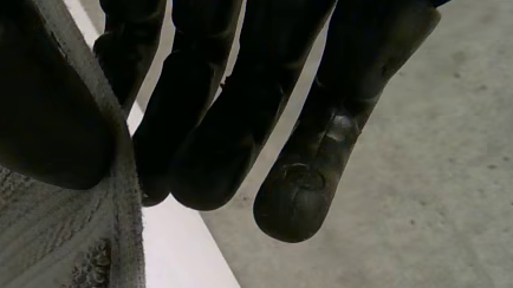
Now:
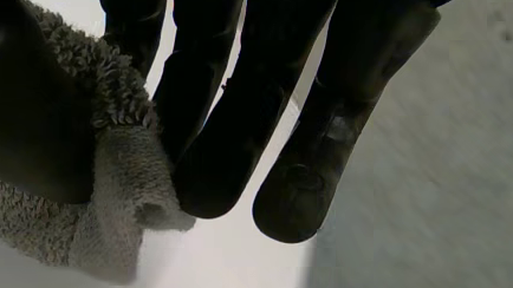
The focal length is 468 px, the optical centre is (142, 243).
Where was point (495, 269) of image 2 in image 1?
out of view
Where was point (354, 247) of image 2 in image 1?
out of view
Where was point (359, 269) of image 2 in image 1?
out of view
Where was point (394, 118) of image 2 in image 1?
out of view
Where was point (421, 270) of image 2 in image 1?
out of view
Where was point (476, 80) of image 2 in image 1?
out of view
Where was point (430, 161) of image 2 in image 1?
out of view
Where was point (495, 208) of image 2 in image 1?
out of view
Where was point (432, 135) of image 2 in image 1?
out of view
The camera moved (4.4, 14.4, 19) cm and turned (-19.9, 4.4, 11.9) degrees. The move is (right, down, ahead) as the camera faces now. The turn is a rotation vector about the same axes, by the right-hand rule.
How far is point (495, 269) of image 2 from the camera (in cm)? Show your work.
Match in image 1: out of view, so can't triangulate
Depth by eye ≈ 60.7 cm
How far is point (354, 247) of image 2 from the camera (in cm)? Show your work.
Match in image 1: out of view, so can't triangulate
Depth by eye ≈ 67.0 cm
